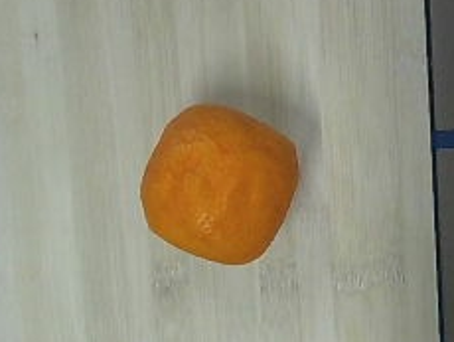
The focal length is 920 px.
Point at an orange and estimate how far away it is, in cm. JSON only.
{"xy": [220, 182], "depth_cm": 40.7}
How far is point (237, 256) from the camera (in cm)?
42.0
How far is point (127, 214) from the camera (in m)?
0.480
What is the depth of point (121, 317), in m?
0.489
